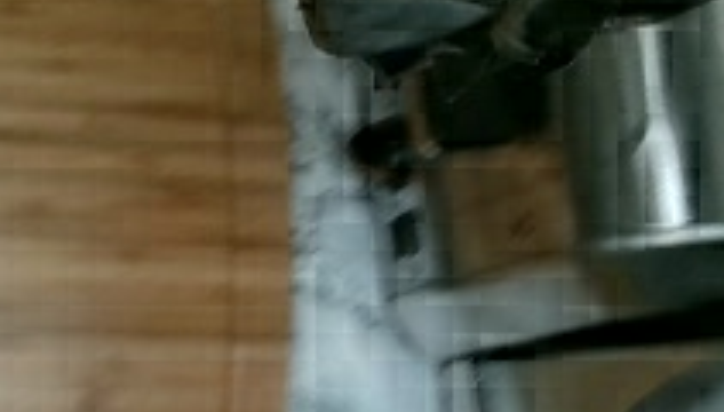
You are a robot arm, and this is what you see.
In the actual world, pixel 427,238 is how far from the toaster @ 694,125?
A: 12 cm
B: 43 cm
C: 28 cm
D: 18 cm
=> A: 12 cm
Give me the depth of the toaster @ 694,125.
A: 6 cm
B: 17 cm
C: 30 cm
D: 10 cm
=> C: 30 cm
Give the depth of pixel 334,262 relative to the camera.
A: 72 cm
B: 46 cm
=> B: 46 cm
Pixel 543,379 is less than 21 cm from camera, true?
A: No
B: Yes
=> A: No
